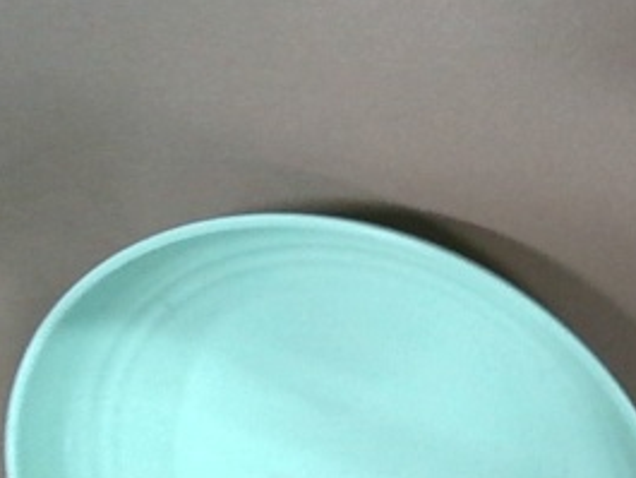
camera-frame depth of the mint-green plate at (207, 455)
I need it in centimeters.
29.2cm

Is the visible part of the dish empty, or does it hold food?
Empty

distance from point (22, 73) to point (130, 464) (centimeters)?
11.8cm

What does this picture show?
A mint-green oval-looking plate, partly cut off by the frame, rests on a plain grey-brown surface and casts a shadow.

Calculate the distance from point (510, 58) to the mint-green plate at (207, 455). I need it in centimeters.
15.1cm

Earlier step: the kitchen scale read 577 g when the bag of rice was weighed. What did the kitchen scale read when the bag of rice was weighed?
577 g

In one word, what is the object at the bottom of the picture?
Plate

